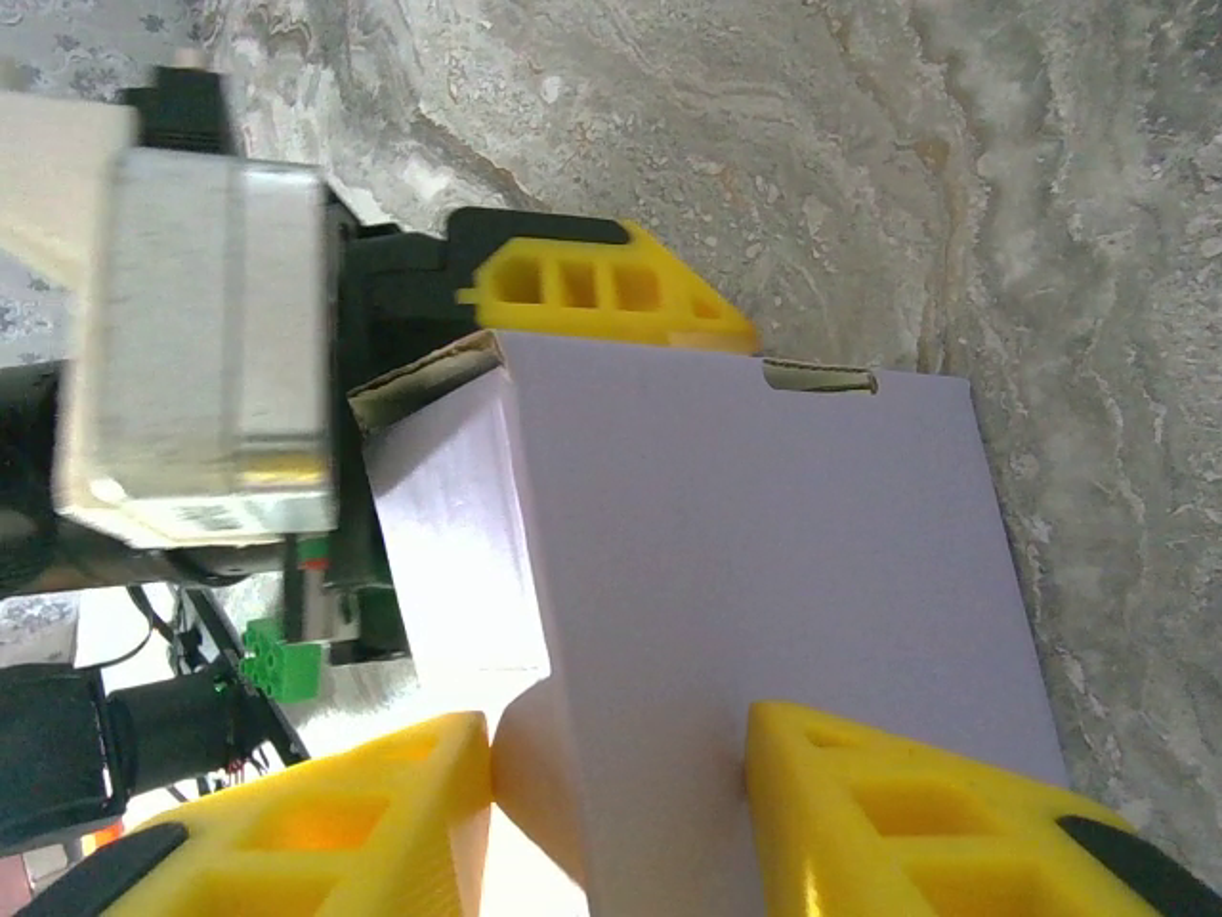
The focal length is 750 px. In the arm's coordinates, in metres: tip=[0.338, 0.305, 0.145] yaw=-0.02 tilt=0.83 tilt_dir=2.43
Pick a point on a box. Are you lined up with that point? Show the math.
Box: pixel (646, 539)
Where the gripper would land if it went straight down: (622, 741)
Error right in the image ≈ 0.000 m
Error up in the image ≈ 0.025 m
Image right, in the arm's axes = (cos(yaw), sin(yaw)) = (cos(-0.02), sin(-0.02)) = (1.000, -0.020)
Image up, in the arm's axes = (-sin(yaw), cos(yaw)) = (0.020, 1.000)
Move = error right * image right + error up * image up = 0.000 * (1.000, -0.020) + 0.025 * (0.020, 1.000) = (0.001, 0.025) m
Goal = tip + move = (0.338, 0.305) + (0.001, 0.025) = (0.339, 0.330) m
Distance to move = sqrt(0.001^2 + 0.025^2) = 0.025 m
Lined up (within 0.02 m)? 0.025 >= 0.02, so no
